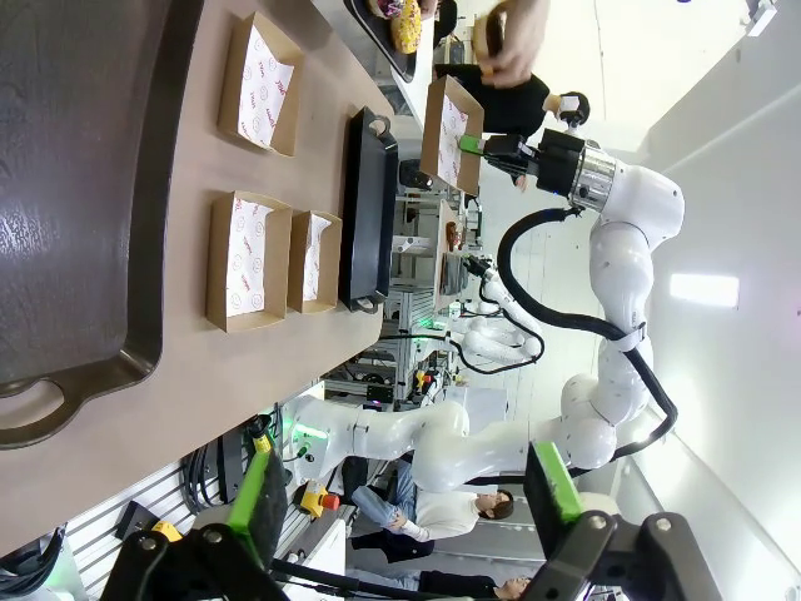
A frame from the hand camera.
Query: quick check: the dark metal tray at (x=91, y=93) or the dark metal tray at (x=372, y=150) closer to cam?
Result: dark metal tray at (x=91, y=93)
